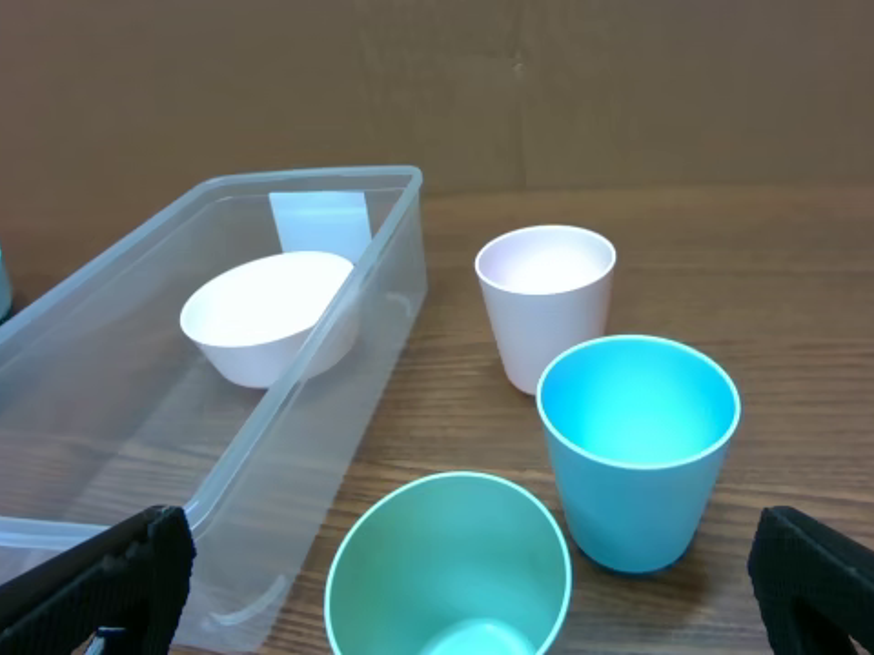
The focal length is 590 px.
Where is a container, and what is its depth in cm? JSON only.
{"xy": [106, 453], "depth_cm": 36.5}
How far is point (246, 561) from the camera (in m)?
0.229
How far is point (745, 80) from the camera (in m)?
0.518
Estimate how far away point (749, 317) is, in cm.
39.7
